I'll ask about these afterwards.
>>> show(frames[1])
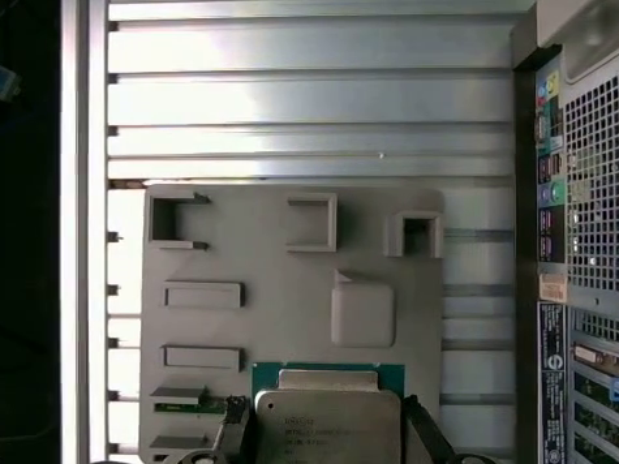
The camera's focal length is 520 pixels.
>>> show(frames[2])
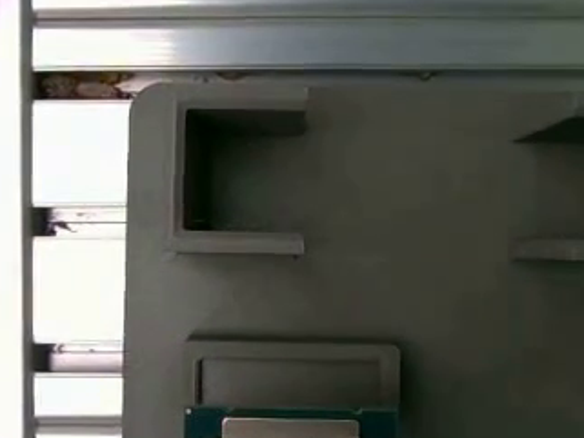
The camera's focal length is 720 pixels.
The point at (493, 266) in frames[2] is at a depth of 8.1 inches.
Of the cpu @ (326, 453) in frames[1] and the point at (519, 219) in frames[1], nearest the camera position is the cpu @ (326, 453) in frames[1].
